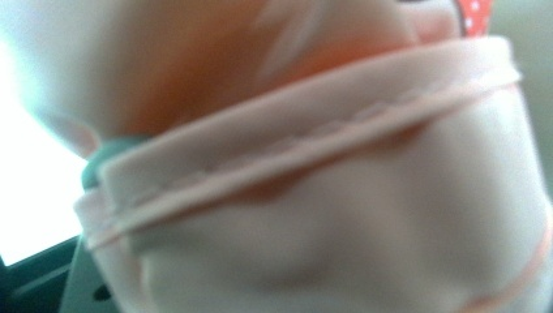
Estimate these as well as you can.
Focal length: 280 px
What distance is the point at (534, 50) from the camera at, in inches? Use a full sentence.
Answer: The camera sees the point at (534, 50) at a depth of 5 inches.
